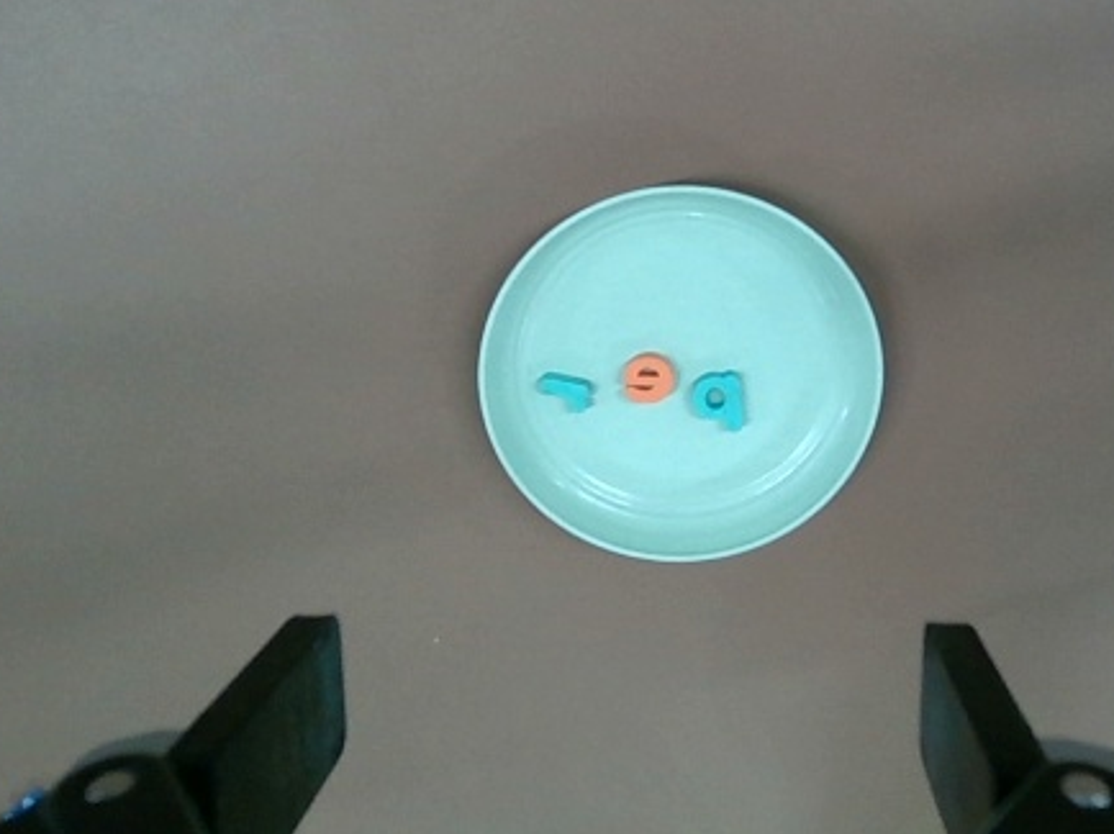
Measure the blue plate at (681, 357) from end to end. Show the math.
True size ≈ 19.8 cm
Edge pixels: (478, 374), (881, 374)
Apparent size = 881 - 478 = 403 px
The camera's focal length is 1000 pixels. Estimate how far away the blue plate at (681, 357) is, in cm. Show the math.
Distance = focal length · true size / apparent size = 1000 · 19.8 / 403 = 49.1 cm
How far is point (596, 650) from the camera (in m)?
0.561
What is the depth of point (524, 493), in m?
0.530
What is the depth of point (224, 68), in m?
0.459
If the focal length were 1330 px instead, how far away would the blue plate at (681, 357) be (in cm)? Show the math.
Distance = focal length · true size / apparent size = 1330 · 19.8 / 403 = 65.3 cm
